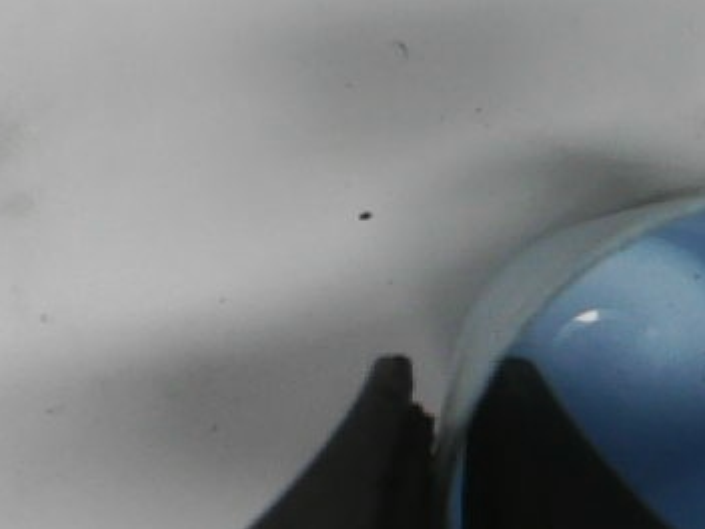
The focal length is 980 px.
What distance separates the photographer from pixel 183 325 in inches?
7.14

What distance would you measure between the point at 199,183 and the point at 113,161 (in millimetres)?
15

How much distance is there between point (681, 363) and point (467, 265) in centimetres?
4.4

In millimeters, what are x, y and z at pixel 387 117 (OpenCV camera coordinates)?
(6, -26, 176)

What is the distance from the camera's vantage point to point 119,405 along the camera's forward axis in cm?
18.3

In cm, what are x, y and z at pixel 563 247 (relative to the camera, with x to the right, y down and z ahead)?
(3.8, -0.3, 17.3)

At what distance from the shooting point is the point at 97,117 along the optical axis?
0.179 metres

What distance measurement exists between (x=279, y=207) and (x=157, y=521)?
0.061 m

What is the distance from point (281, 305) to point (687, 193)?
7.7cm

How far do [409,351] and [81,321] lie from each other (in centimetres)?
5.9

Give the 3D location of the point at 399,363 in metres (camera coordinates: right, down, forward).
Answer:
(0.006, 0.013, 0.128)

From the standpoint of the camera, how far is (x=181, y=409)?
7.20 inches

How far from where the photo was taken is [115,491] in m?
0.185

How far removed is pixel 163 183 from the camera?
0.179 metres

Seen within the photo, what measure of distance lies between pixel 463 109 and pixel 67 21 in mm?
71

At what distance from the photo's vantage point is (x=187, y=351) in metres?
0.182

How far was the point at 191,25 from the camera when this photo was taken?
0.176m

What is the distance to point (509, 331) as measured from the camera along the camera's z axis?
0.172 metres
